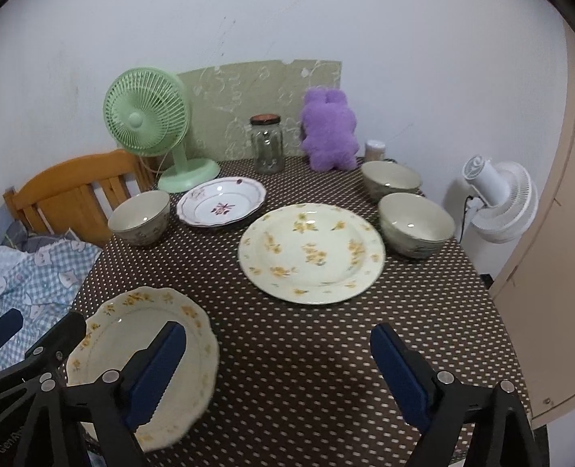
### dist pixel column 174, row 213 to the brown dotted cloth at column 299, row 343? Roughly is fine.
about 380mm

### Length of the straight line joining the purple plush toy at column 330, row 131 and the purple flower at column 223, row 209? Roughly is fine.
about 312mm

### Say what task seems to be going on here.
Arranging dishes on a table

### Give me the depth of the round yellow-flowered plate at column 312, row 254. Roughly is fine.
about 373mm

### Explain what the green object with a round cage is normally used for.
It is a fan, used to blow air and cool people or a room.

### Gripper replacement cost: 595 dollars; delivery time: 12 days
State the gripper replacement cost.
The gripper replacement costs 595 dollars.

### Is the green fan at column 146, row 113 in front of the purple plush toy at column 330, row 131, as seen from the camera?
yes

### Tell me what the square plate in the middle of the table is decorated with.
The plate is round, with a floral pattern.

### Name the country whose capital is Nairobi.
Nairobi is the capital of Kenya.

